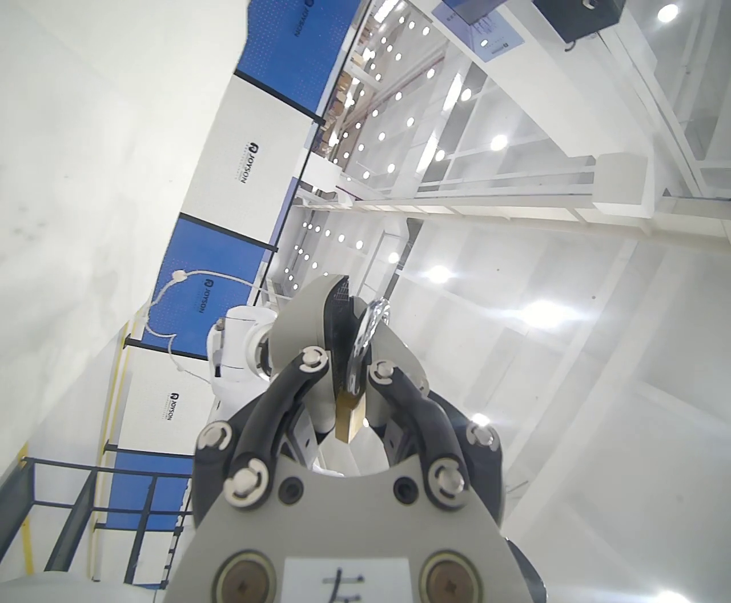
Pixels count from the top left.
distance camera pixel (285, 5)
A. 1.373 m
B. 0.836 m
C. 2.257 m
C
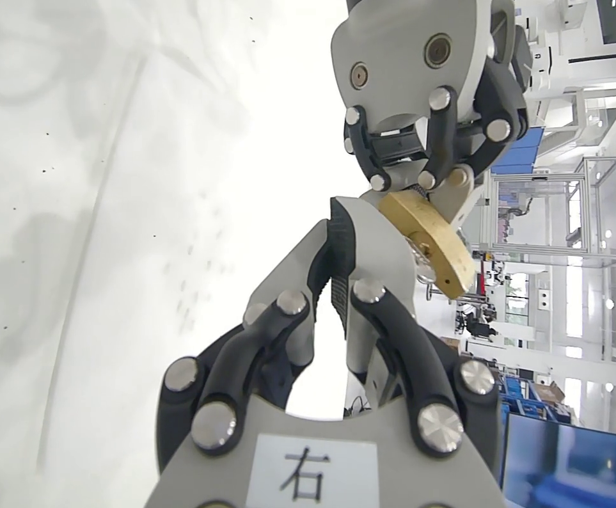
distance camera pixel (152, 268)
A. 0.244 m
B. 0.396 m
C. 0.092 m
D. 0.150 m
A
